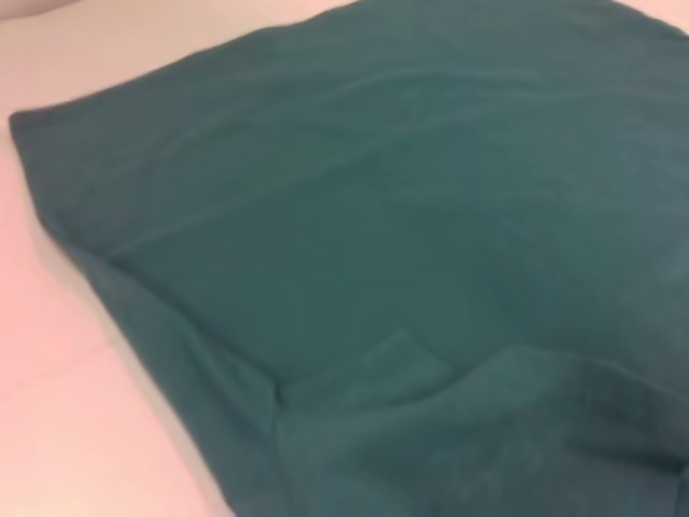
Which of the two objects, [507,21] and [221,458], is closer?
[221,458]

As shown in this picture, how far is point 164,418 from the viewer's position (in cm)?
35.2

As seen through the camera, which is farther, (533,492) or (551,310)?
(551,310)

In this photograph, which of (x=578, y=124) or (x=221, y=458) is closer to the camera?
(x=221, y=458)

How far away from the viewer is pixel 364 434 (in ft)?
1.05

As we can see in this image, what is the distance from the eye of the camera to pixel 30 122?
0.61m

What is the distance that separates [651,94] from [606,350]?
0.25m

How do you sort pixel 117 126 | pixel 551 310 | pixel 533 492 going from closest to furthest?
pixel 533 492 < pixel 551 310 < pixel 117 126

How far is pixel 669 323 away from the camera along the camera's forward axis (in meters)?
0.34

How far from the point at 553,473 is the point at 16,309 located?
0.34 metres

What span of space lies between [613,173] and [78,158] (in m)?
0.41

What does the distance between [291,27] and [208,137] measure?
0.19 meters

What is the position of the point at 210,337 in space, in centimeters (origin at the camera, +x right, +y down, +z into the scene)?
(-7.5, 4.4, 38.6)

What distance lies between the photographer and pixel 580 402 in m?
0.32

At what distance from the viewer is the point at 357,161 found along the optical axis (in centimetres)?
49.0

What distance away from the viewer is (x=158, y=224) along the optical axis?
0.47 m

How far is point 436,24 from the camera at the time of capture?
2.051 feet

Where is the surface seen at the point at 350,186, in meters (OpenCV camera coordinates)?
(0.009, -0.054, 0.469)

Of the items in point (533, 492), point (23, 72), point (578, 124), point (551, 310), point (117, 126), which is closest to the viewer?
point (533, 492)

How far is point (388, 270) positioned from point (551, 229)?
0.10 meters

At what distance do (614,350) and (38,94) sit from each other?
1.891 ft

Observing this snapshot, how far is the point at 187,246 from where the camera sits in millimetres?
449

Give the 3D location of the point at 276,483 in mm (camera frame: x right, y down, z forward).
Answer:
(-28, 102, 305)
